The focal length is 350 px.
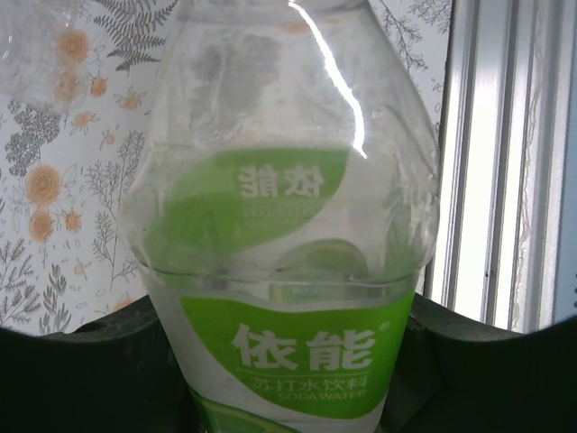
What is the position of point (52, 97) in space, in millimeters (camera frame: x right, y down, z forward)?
(-245, -126, 368)

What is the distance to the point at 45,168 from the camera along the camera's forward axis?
36.3 cm

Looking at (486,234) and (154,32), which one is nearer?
(486,234)

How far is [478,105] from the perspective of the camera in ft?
0.94

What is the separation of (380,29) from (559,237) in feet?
0.73

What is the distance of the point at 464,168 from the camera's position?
0.934ft

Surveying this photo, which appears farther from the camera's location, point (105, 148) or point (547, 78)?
point (105, 148)

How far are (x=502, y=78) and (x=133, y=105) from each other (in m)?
0.33

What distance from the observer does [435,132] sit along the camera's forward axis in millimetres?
291

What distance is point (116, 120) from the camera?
35.1 cm

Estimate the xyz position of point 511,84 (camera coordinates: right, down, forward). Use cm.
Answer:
(18.3, -10.7, 28.3)

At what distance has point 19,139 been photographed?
0.37 meters

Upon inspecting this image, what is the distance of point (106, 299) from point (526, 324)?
0.36 m

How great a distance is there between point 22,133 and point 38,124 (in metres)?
0.02

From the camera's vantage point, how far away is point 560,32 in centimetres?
27.8

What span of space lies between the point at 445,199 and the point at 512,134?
0.240 ft

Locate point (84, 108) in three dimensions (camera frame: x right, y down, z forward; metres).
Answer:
(-0.206, -0.111, 0.359)

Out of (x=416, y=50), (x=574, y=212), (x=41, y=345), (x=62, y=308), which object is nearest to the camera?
(x=41, y=345)

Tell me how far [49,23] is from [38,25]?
0.53 inches

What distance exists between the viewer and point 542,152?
27.4cm

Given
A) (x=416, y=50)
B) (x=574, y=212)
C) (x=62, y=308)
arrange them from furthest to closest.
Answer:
(x=62, y=308) → (x=416, y=50) → (x=574, y=212)

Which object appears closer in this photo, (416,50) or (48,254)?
(416,50)

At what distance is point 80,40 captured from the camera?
0.37 meters
